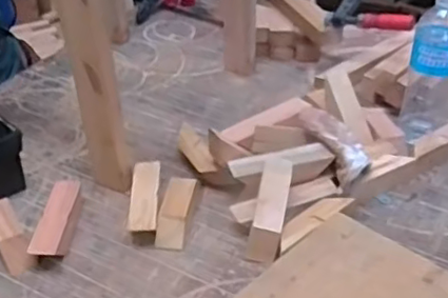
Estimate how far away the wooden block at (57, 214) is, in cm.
97.3
